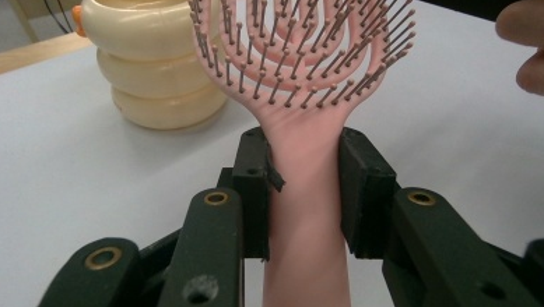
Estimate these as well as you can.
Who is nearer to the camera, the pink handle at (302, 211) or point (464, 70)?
The pink handle at (302, 211).
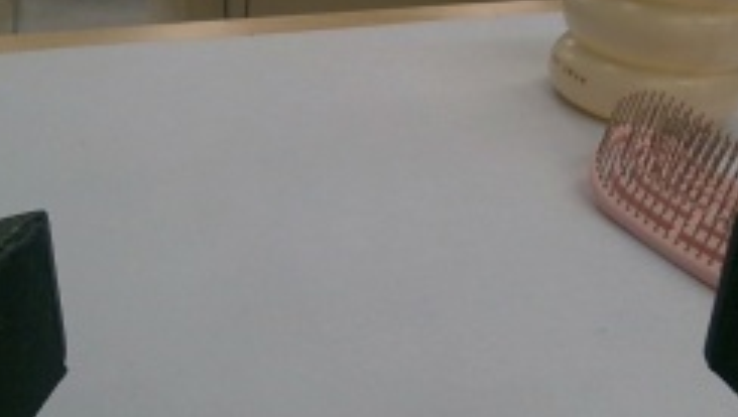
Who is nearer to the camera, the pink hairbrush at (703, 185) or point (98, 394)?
Point (98, 394).
